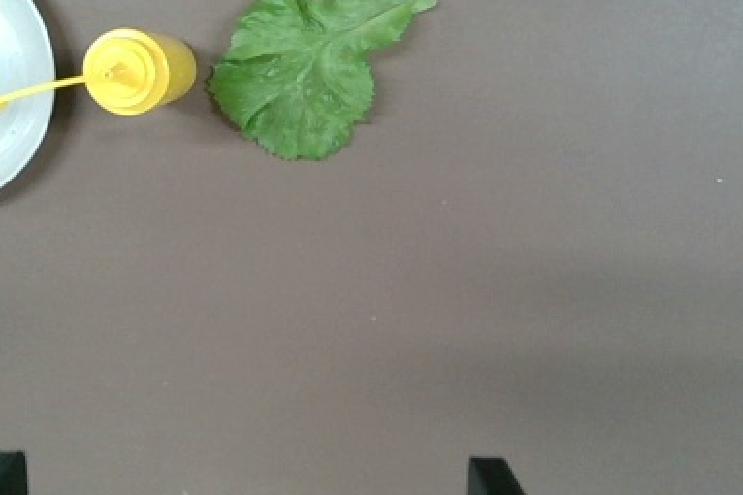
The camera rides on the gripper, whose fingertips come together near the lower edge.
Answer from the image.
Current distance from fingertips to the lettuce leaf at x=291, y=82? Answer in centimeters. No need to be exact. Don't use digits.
Forty-one centimetres
